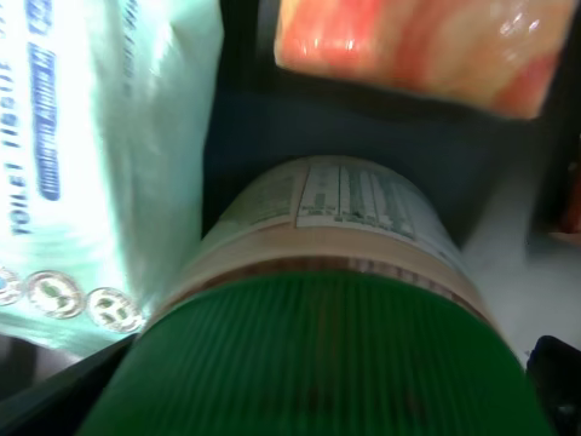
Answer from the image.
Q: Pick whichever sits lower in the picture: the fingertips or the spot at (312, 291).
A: The fingertips
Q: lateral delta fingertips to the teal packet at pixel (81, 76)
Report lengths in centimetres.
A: Left 4.7 cm
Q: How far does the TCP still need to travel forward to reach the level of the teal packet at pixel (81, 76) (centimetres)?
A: ~0.6 cm
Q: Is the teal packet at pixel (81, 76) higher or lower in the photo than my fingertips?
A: Higher
